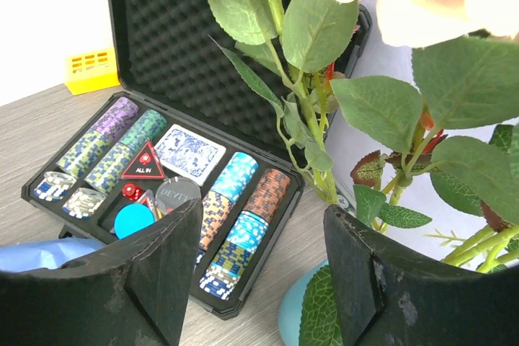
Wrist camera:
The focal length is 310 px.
**Question:** Does the blue paper at (27, 256) appear on the right-hand side relative to the gripper? Answer yes or no.
**Answer:** no

**Question:** How much space is there between your fingertips and the teal vase (meters)? Leave out the unit.
**Answer:** 0.253

**Question:** How much reach is still needed along the approach axis to get level with the blue paper at (27, 256) (meters)? Leave out the unit.
**Answer:** 0.070

